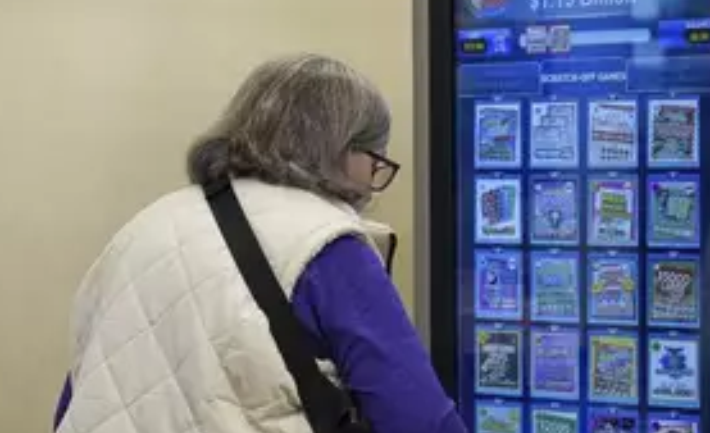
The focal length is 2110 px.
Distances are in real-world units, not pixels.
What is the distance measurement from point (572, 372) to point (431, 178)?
422mm

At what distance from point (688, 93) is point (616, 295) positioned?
1.20ft

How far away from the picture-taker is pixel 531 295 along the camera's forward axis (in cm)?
365

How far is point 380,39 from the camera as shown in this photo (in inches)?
209

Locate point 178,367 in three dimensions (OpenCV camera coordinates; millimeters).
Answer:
(-266, 227, 3172)

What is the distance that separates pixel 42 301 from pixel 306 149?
1.67m

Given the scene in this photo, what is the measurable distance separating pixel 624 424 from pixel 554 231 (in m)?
0.34

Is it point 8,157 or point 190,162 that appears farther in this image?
point 8,157

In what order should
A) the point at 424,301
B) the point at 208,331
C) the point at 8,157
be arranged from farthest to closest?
the point at 8,157 > the point at 424,301 > the point at 208,331

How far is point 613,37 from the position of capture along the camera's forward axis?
138 inches

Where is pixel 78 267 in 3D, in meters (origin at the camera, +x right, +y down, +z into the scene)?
(-0.64, 0.12, 4.86)

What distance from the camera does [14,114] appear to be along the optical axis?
15.6ft

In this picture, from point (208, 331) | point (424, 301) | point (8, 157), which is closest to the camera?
point (208, 331)

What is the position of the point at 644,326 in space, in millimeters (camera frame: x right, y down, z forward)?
(478, 182, 3512)

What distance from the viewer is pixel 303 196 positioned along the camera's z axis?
3252 mm

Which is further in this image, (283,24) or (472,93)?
(283,24)

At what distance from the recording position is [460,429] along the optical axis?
3158mm

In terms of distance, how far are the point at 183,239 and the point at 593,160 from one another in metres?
0.74

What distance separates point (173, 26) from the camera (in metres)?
4.98

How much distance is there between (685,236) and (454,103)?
19.9 inches

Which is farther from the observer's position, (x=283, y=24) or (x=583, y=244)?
(x=283, y=24)

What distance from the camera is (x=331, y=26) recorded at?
5.23 meters

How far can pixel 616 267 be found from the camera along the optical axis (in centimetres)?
354
